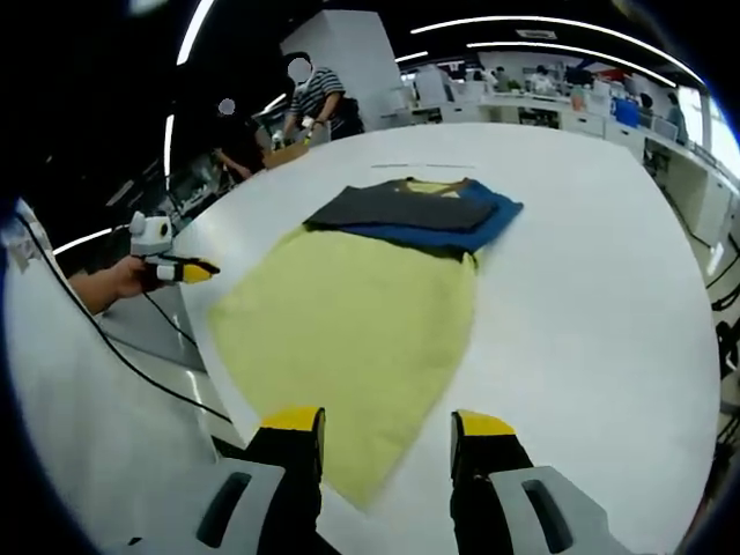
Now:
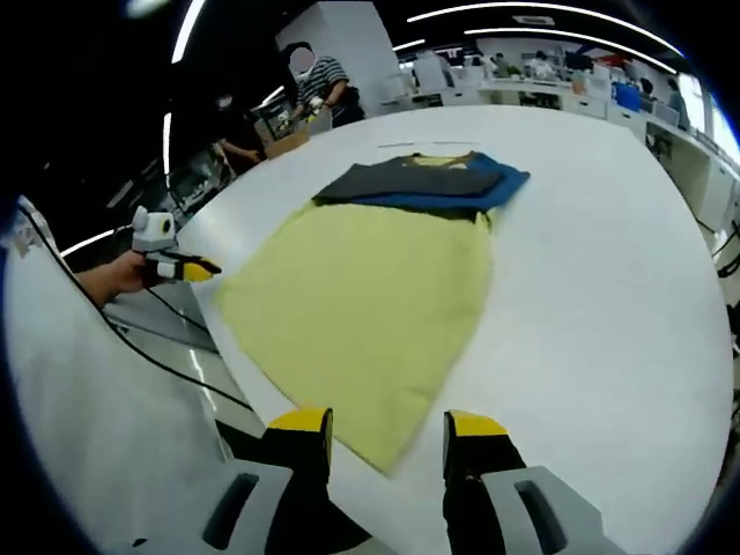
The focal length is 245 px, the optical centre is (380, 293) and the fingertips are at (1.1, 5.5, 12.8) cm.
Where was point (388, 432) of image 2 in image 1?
[366, 472]
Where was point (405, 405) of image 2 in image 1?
[381, 446]
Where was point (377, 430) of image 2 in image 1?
[355, 469]
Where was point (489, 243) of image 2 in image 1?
[475, 284]
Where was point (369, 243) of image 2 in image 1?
[356, 279]
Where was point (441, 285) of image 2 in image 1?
[423, 329]
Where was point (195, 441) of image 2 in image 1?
[192, 454]
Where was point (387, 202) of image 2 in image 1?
[377, 234]
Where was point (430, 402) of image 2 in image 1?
[406, 445]
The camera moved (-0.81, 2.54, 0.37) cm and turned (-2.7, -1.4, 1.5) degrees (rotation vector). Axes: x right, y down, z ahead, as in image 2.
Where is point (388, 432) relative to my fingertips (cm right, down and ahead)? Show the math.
Match in image 1: (366, 472)
Lens distortion: too large to triangulate
Depth by eye ~ 13.5 cm
Right of the camera ~ 0.5 cm
Down from the camera ~ 8.6 cm
Offset = (right, down, depth) - fingertips = (0.5, 8.6, 13.5) - (1.1, 5.5, 12.8) = (-0.6, 3.1, 0.7) cm
Between the fingers? no
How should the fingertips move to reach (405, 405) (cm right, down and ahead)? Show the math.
Match in image 1: (381, 446)
Lens distortion: too large to triangulate
Depth by eye ~ 14.2 cm
Right of the camera ~ 1.6 cm
Down from the camera ~ 7.0 cm
Offset = (right, down, depth) - fingertips = (1.6, 7.0, 14.2) - (1.1, 5.5, 12.8) = (0.5, 1.5, 1.4) cm
Between the fingers? maybe
